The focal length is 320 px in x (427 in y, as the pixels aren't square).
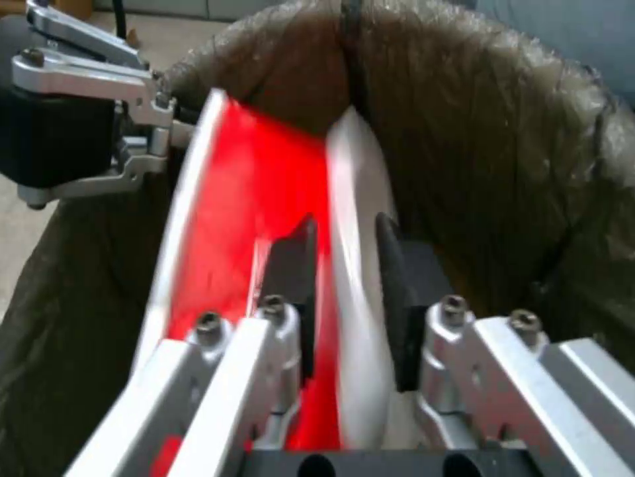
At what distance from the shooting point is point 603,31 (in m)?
0.648

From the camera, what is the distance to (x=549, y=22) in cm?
73.5
